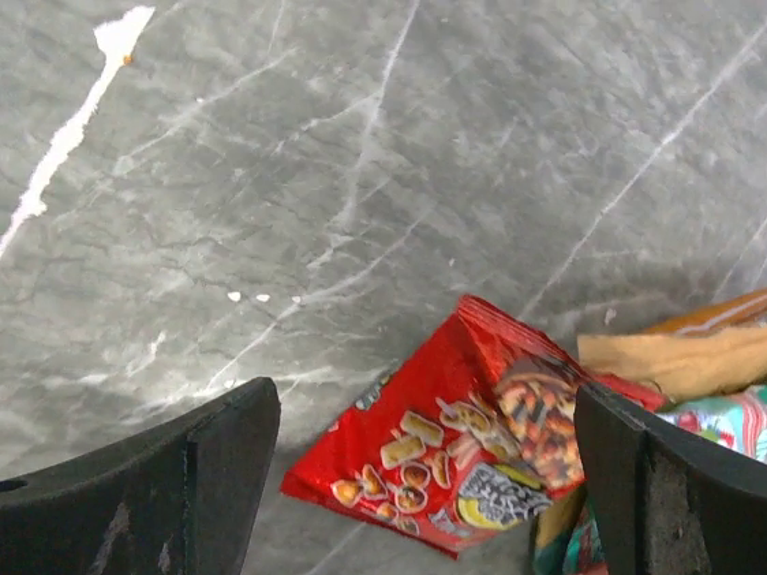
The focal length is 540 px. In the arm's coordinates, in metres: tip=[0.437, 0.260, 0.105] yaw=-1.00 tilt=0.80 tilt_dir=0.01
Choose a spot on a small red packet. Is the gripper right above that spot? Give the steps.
Small red packet: pixel (456, 447)
Spot straight below the gripper: (333, 319)
Offset right in the picture ≈ 0.032 m
Offset up in the picture ≈ -0.045 m
Picture right, in the arm's axes = (cos(yaw), sin(yaw)) = (cos(-1.00), sin(-1.00)) = (0.540, -0.841)
Picture up, in the arm's axes = (-sin(yaw), cos(yaw)) = (0.841, 0.540)
Move = offset right * picture right + offset up * picture up = 0.032 * (0.540, -0.841) + (-0.045) * (0.841, 0.540) = (-0.021, -0.051) m
Goal = tip + move = (0.437, 0.260) + (-0.021, -0.051) = (0.416, 0.209) m
Length of the move = sqrt((-0.021)^2 + (-0.051)^2) = 0.055 m
Lined up (within 0.02 m)? 0.055 >= 0.02, so no
